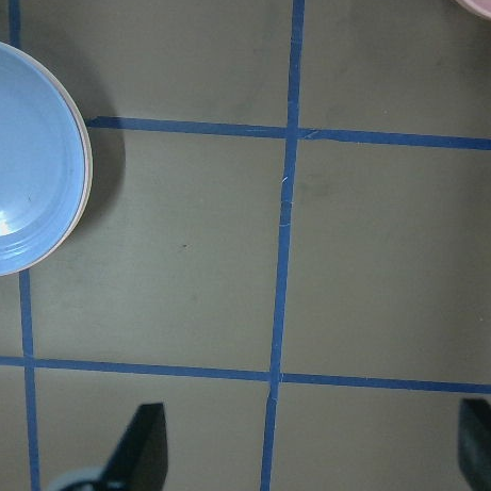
What distance along the pointing axis separates the jaws from the blue plate at (9, 138)? Answer in mm. 295 mm.
how much to nudge the hand left or right for the blue plate at (9, 138)
Answer in mm. 248 mm to the left.
Find how much the blue plate at (9, 138) is above or below the end effector axis, per the wrist camera. Answer in mm. 112 mm up.
